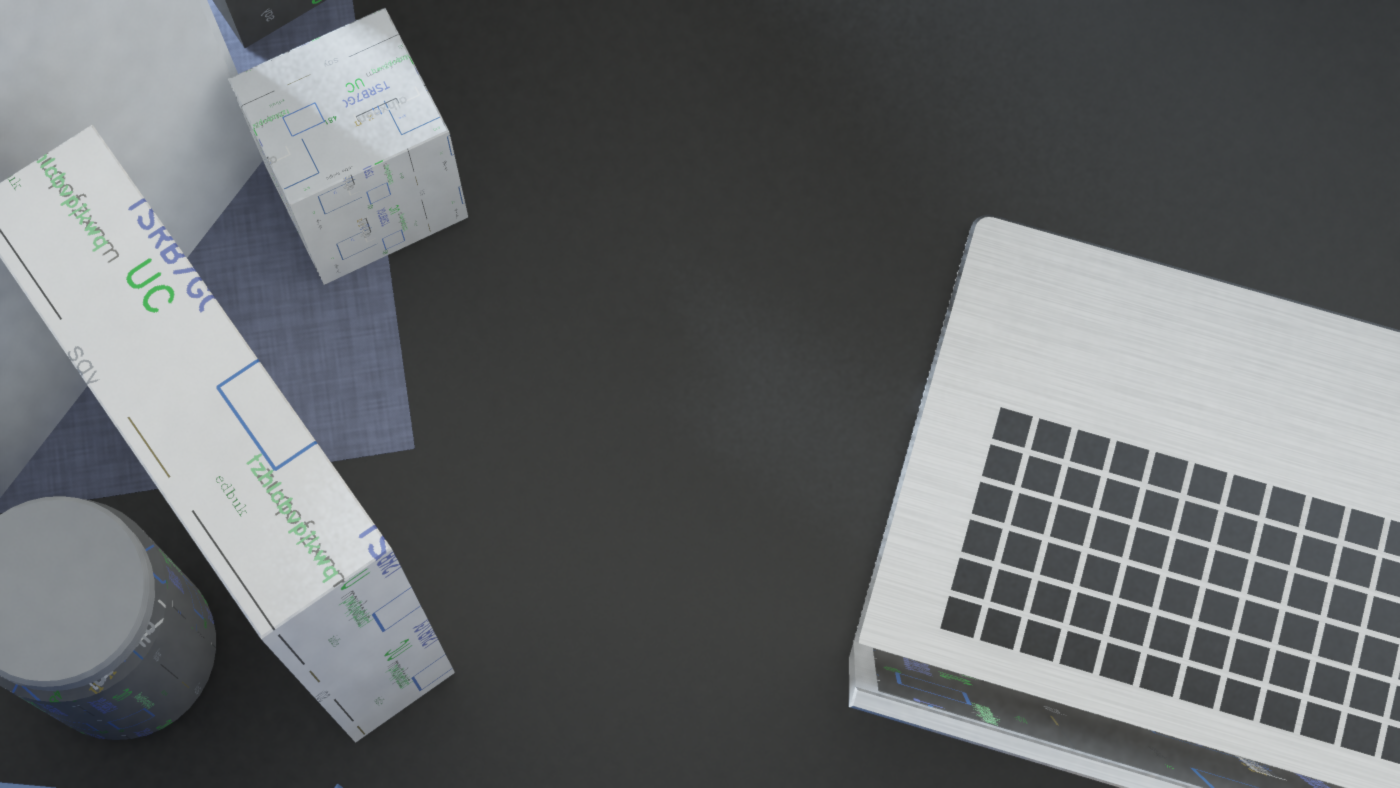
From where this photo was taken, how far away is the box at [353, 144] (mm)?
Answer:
1069 millimeters
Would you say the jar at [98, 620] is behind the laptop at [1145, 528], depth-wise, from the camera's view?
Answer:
No
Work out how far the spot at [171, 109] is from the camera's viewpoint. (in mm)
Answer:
1055 millimeters
